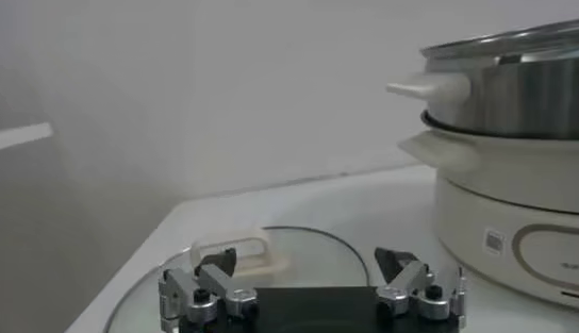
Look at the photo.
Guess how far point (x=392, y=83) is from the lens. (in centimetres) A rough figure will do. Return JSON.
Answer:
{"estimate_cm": 36}
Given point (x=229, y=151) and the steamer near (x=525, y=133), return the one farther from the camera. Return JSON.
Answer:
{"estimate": "point (x=229, y=151)"}
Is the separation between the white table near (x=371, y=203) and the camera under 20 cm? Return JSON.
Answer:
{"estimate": false}
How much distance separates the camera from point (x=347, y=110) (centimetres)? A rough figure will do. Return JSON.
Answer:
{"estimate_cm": 66}
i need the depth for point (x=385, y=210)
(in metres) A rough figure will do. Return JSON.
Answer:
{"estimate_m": 0.52}
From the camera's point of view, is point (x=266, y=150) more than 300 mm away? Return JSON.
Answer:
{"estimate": true}
